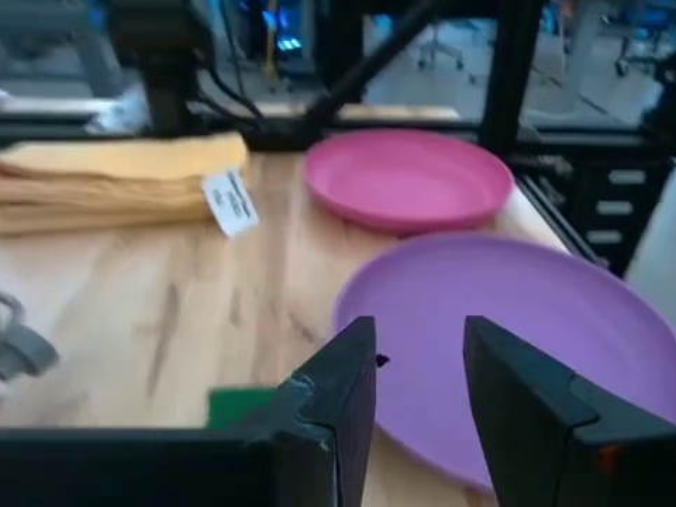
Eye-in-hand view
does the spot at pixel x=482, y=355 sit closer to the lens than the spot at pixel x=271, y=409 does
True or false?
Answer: False
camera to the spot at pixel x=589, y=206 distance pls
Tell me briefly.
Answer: Maybe 54.5 centimeters.
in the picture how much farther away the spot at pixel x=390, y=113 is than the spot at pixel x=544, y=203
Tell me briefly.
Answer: 18.2 centimeters more distance.
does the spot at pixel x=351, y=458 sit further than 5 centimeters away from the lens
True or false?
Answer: True
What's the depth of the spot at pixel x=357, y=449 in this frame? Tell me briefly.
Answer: Depth: 7.4 centimeters.
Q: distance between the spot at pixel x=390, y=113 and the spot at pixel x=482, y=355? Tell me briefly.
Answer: Just about 55.8 centimeters.
